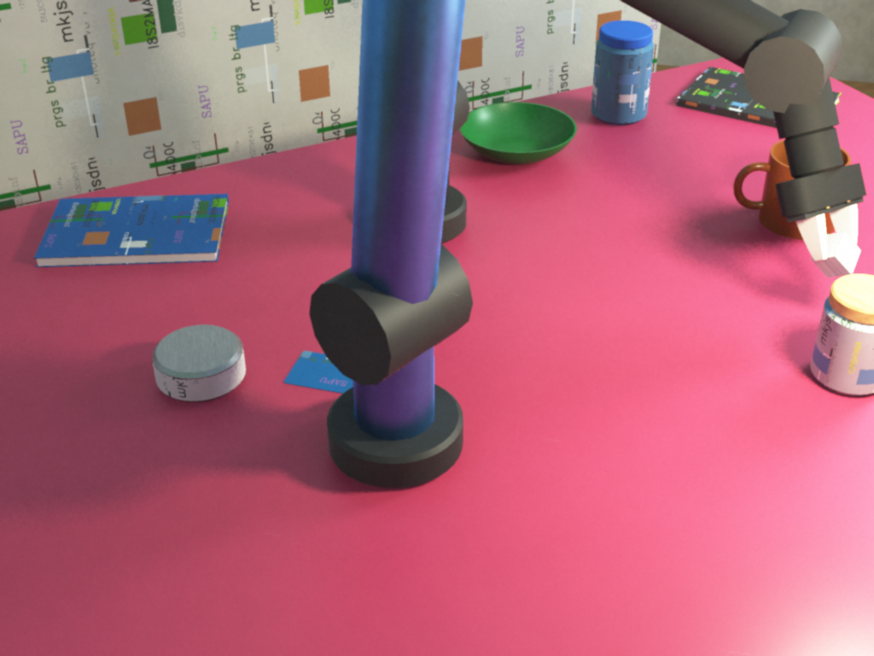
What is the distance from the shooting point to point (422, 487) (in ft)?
3.227

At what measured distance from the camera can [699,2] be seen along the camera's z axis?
3.558 ft

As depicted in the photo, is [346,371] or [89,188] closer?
[346,371]

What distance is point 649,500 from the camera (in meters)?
0.970

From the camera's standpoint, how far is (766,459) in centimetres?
101.0

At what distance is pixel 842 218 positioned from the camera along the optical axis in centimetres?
113.7

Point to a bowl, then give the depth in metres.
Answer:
(518, 131), 1.536 metres

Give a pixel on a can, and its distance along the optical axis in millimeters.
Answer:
(199, 363), 1071 millimeters

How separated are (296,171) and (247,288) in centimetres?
27.2

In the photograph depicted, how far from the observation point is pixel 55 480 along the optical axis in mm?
993

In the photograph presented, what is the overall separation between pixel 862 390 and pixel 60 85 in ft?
3.814

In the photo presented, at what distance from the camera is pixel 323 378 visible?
110.7 cm

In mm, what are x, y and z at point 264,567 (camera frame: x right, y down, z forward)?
(-136, 188, 909)

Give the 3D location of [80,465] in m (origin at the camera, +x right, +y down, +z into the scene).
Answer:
(-0.311, 0.120, 1.008)

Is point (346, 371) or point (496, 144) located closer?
point (346, 371)

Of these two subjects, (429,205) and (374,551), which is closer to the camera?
(429,205)

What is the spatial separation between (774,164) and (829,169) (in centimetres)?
20.1

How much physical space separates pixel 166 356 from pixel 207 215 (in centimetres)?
30.8

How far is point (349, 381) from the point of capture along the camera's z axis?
3.620 feet
